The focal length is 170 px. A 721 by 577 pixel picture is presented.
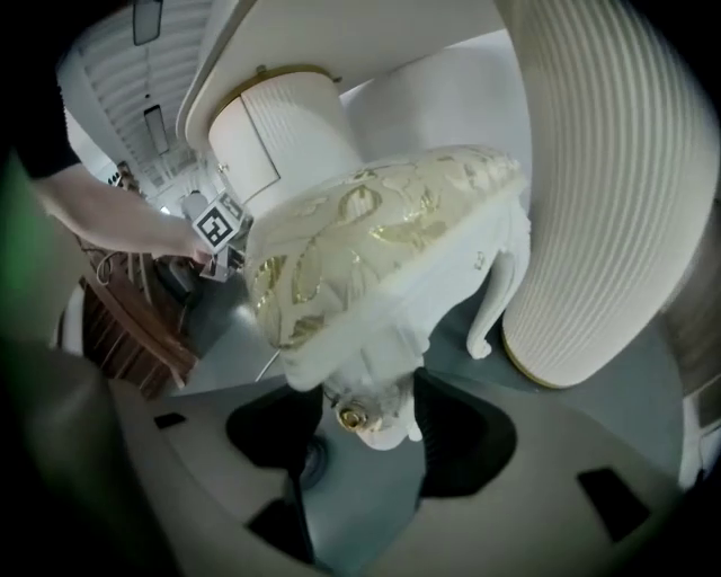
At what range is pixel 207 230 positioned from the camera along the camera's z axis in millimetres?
220
